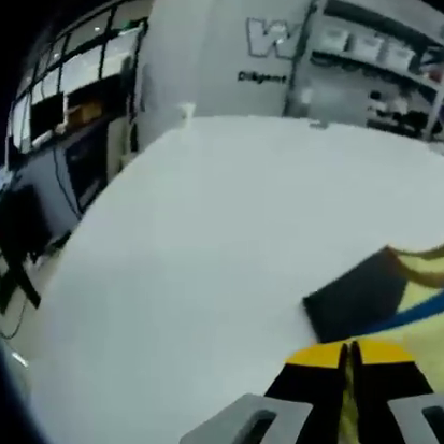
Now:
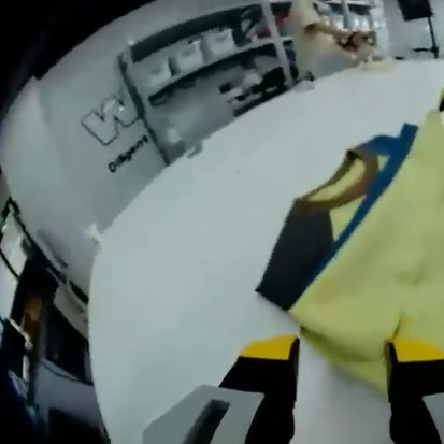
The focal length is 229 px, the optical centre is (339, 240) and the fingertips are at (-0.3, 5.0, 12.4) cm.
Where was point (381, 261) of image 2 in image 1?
[427, 358]
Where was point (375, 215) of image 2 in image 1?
out of view
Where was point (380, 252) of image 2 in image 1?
[430, 352]
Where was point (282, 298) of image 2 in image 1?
[322, 329]
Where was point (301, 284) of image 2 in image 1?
[347, 330]
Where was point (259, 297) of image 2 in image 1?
[302, 309]
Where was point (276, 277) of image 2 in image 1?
[329, 301]
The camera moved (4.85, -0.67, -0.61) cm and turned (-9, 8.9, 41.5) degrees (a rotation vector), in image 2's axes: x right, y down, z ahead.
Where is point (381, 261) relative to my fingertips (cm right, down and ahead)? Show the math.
In image 1: (427, 358)
Lens distortion: too large to triangulate
Estimated depth ≈ 18.8 cm
Right of the camera = (x - centre x) · depth / focal length = (381 - 339) · 18.8 / 229 = 3.4 cm
Down from the camera = (y - centre y) · depth / focal length = (261 - 240) · 18.8 / 229 = 1.7 cm
Offset = (right, down, depth) - fingertips = (3.4, 1.7, 18.8) - (-0.3, 5.0, 12.4) = (3.7, -3.3, 6.4) cm
Would the fingertips close on that exact spot? no
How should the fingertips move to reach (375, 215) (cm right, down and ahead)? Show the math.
In image 1: out of view, so can't triangulate
Estimated depth ≈ 22.3 cm
Right of the camera = (x - centre x) · depth / focal length = (375 - 339) · 22.3 / 229 = 3.5 cm
Down from the camera = (y - centre y) · depth / focal length = (215 - 240) · 22.3 / 229 = -2.4 cm
Offset = (right, down, depth) - fingertips = (3.5, -2.4, 22.3) - (-0.3, 5.0, 12.4) = (3.8, -7.4, 9.9) cm
Would the fingertips close on that exact spot? no
